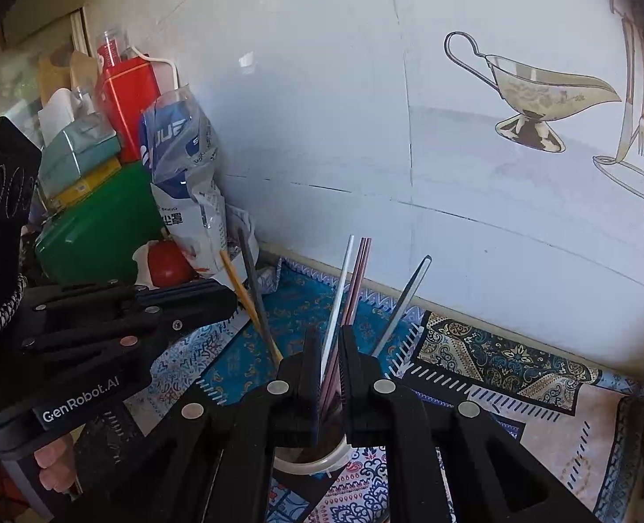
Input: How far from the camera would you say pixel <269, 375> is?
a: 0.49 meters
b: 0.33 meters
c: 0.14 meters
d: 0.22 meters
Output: b: 0.33 meters
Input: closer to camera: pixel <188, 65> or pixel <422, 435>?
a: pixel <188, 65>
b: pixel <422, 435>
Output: b: pixel <422, 435>
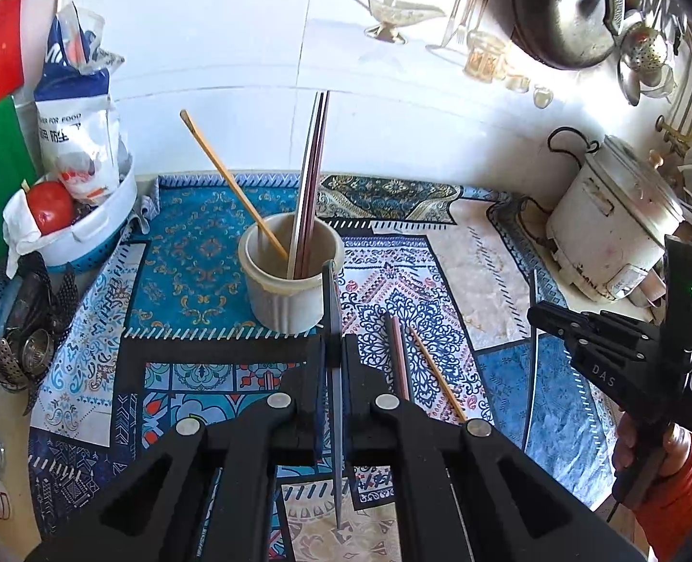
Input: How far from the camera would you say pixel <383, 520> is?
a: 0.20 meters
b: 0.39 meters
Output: a: 0.20 meters
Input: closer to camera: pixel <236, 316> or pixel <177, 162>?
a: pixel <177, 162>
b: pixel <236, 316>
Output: b: pixel <236, 316>
